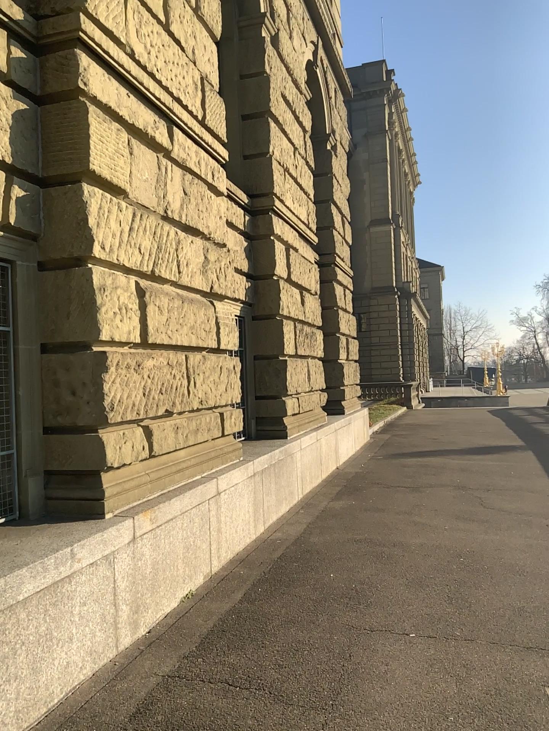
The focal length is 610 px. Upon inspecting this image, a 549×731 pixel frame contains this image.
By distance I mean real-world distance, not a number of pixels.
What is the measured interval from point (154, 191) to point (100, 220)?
0.83 meters

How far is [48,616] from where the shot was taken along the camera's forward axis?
9.23 feet

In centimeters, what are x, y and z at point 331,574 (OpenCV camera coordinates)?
(44, 162, 453)

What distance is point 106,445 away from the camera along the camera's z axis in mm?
3670

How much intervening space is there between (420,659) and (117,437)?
7.03 ft

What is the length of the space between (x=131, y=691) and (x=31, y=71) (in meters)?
3.50

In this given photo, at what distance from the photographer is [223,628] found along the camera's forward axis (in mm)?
3646

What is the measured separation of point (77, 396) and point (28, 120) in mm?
1686

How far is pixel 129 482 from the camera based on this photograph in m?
3.88

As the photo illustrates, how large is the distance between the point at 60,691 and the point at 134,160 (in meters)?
3.31

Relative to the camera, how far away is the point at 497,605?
3.92 meters

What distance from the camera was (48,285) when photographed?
367 cm

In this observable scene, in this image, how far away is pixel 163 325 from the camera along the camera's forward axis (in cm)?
435

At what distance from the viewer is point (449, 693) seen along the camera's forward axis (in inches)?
115

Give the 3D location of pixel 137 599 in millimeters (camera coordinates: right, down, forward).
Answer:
(-802, 1429, 3586)

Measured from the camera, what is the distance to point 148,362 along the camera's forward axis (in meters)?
4.13

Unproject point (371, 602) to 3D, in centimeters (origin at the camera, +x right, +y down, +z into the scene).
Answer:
(65, 161, 400)

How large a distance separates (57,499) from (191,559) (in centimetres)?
106
